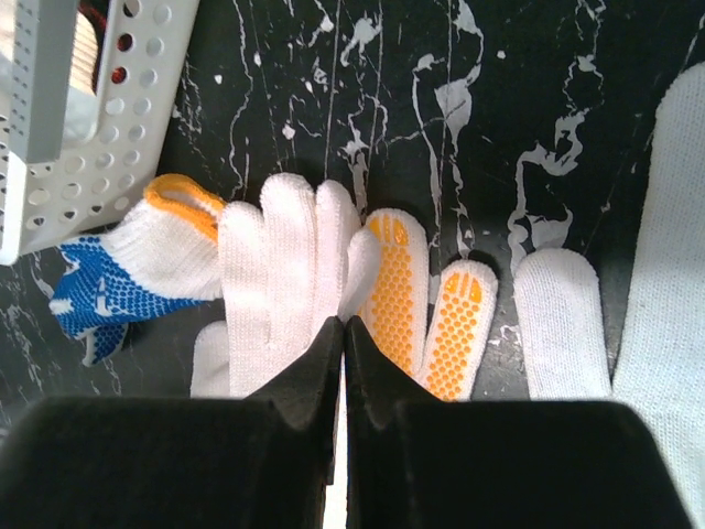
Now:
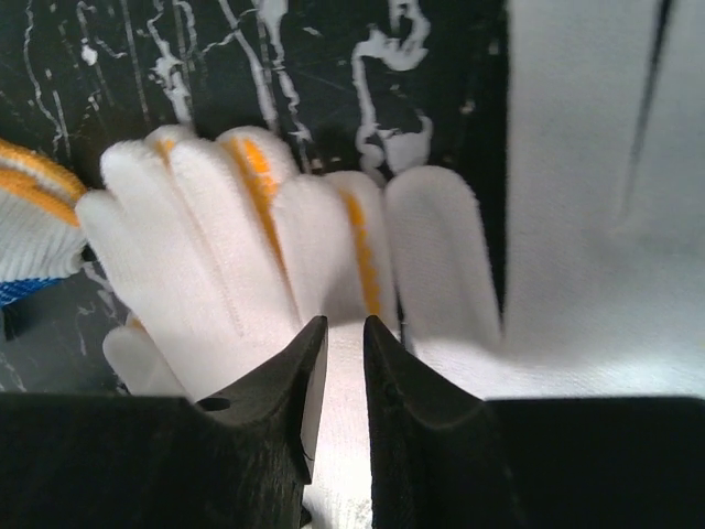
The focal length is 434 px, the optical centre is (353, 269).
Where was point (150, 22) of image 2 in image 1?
[350, 116]
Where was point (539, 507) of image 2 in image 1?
on the gripper
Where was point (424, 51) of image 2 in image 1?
[575, 164]
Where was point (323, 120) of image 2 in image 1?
[481, 202]
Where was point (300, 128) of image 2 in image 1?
[460, 206]
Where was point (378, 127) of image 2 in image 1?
[527, 213]
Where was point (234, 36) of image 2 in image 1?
[420, 134]
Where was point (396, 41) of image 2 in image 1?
[553, 154]
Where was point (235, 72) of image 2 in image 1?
[413, 159]
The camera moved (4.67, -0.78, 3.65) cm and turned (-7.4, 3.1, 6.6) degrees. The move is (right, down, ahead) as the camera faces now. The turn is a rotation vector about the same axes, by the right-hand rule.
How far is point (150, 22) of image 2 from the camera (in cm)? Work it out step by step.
In image 1: (350, 116)
Lens distortion: small
With the camera's turn undone = (350, 116) rotated by (7.4, -3.1, -6.6) degrees = (304, 52)
Parallax in x = 304 − 150 = 154 px
Pixels from centre = 304 − 353 = -49 px
Depth = (focal length × move right − pixels from centre × move ahead) ÷ parallax = (434 × 4.67 − (-49) × 3.65) ÷ 154 = (2026.78 − (-178.85)) ÷ 154 = 2205.63 ÷ 154 = 14.3 cm
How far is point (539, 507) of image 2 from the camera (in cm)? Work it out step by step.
In image 1: it moves with the camera, so can't triangulate
Estimated depth ≈ 2.9 cm
